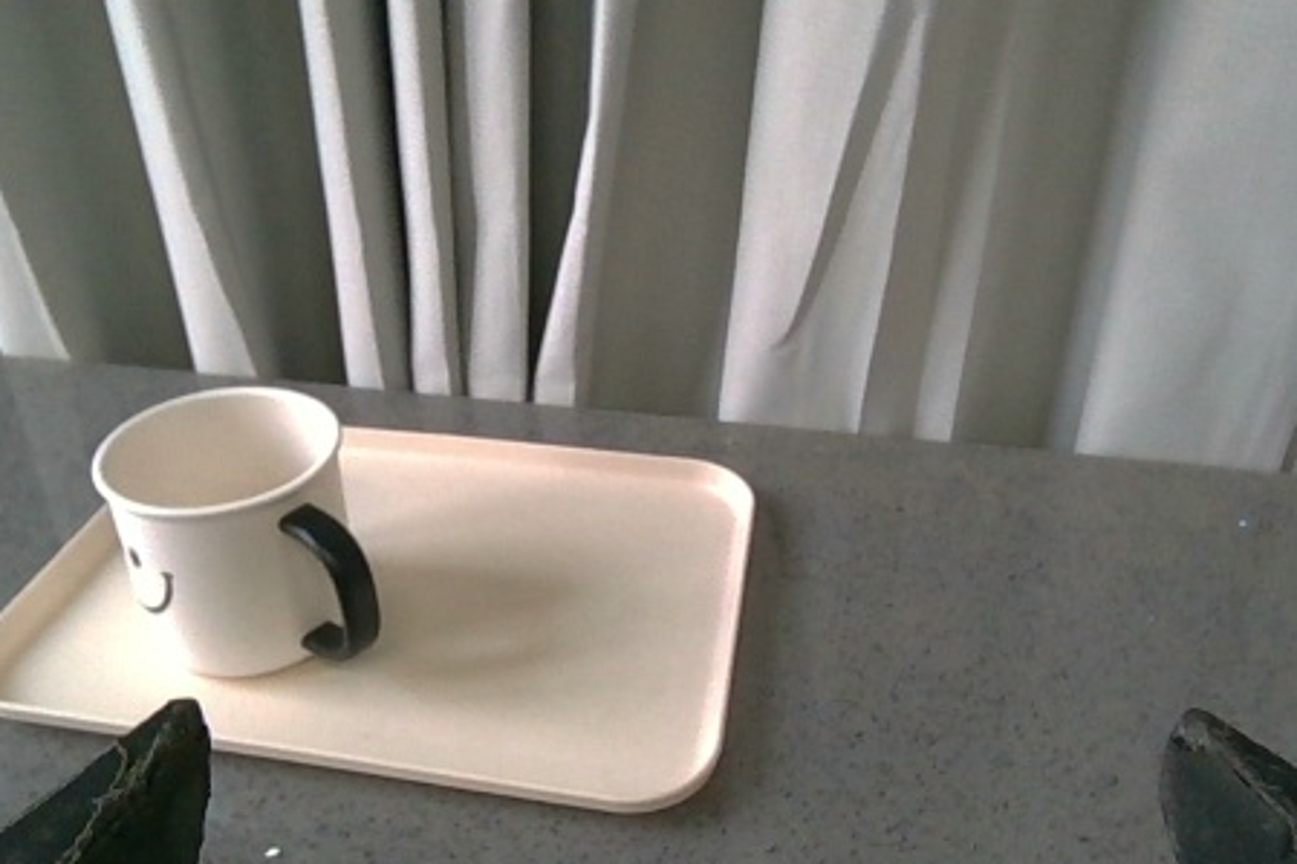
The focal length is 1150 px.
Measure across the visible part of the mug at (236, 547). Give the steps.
Physical size ~ 12.2 cm
Edges: (204, 390), (262, 673)
Size in pixels = sqrt((262 - 204)**2 + (673 - 390)**2) = 289 px
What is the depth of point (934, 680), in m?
0.459
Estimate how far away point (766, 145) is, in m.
0.532
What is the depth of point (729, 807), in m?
0.404
